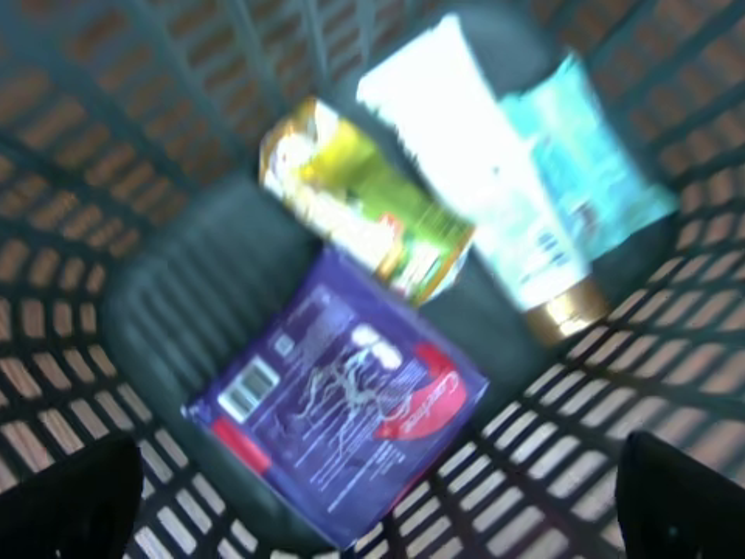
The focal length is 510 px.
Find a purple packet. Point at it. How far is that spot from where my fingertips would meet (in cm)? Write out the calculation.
Where the fingertips would meet: pixel (366, 459), depth ≈ 9.5 cm
Purple packet: pixel (340, 404), depth ≈ 27.0 cm
Ahead = object depth - fingertip depth = 27.0 - 9.5 = 17.5 cm
Right of the fingertips ≈ -1.6 cm
Down from the fingertips ≈ 3.2 cm
Straight-line distance = sqrt(ahead^2 + right^2 + down^2) = sqrt(17.5^2 + (-1.6)^2 + 3.2^2) = 17.9 cm
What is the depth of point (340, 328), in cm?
27.5
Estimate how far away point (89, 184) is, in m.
0.244
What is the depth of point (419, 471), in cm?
27.1
